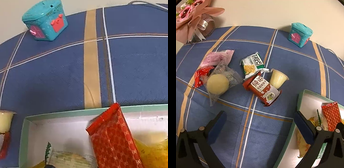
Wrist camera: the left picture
> Checking: how far is the long red patterned pack at (121, 162) from pixel (103, 98)? A rough figure will do.
11 cm
> Please compute the straight-line distance between pixel (104, 63) and pixel (158, 55). A rough figure will do.
10 cm
> In terms of distance to the camera, which is greater: the long red patterned pack at (121, 162) or pixel (98, 158)?
Pixel (98, 158)
> For this image, determine the depth of pixel (103, 98). A rough figure will do.
22 cm
> How far are pixel (98, 158) and pixel (13, 64) from each other? A rough figure will do.
30 cm
